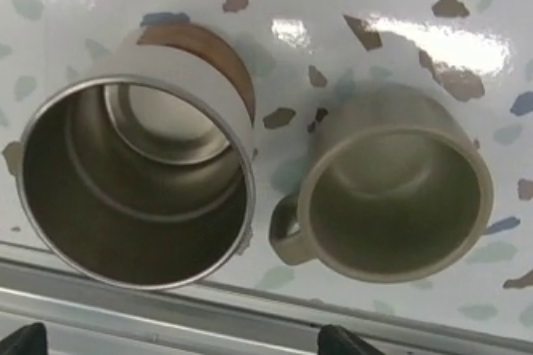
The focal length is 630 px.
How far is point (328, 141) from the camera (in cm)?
22.5
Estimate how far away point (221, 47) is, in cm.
23.8
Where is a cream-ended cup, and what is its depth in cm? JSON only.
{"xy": [392, 200], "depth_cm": 26.7}
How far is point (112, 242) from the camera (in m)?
0.235
